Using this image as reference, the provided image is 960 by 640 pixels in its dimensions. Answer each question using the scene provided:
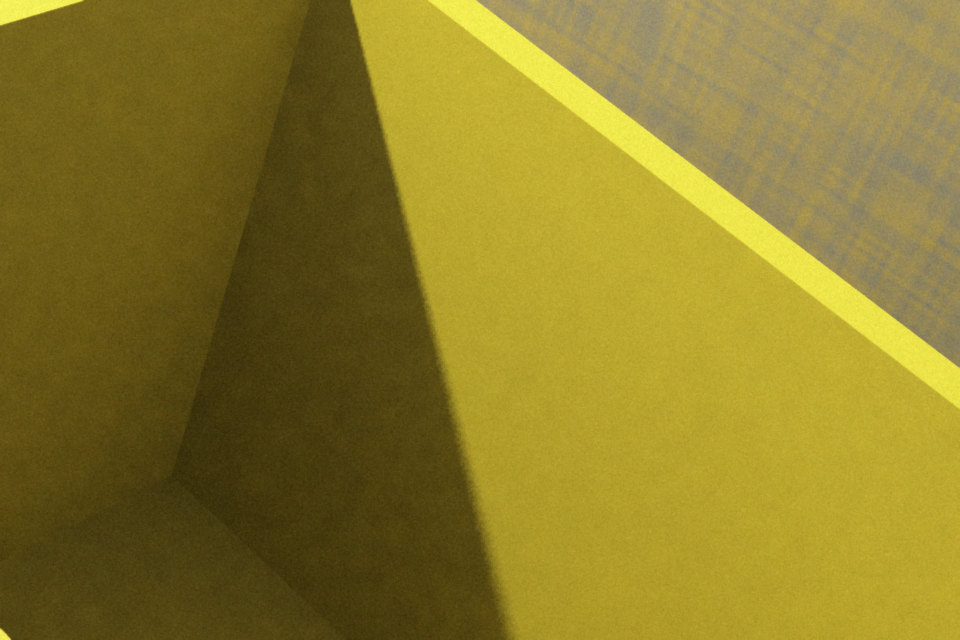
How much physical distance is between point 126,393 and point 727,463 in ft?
0.515

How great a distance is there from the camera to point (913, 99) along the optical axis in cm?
89.6

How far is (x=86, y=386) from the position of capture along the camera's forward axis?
1.714 feet

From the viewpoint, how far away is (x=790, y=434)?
444 mm

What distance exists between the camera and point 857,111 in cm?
91.2

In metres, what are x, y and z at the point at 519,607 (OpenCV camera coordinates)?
(0.009, 0.065, 0.512)

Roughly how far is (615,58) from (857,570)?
1.787 feet

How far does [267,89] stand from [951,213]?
470 millimetres

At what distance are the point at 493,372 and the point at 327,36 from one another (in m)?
0.081

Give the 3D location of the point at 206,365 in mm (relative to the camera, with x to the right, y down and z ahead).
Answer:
(-67, 11, 557)

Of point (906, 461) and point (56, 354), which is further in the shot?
point (56, 354)

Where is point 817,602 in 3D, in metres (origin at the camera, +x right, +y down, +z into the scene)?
(0.067, 0.056, 0.454)

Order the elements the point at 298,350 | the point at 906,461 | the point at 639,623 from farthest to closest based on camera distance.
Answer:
1. the point at 298,350
2. the point at 639,623
3. the point at 906,461

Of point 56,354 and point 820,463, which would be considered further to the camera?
point 56,354

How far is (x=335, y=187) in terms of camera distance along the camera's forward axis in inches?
19.91

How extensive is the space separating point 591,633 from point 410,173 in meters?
0.109

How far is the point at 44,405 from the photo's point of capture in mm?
514

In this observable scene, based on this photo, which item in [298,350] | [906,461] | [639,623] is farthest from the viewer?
[298,350]

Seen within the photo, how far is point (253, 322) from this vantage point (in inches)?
21.27

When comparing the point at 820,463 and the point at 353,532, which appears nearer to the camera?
the point at 820,463

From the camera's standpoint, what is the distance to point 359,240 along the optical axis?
1.662ft

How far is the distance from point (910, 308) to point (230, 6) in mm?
523

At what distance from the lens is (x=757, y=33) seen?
922 mm
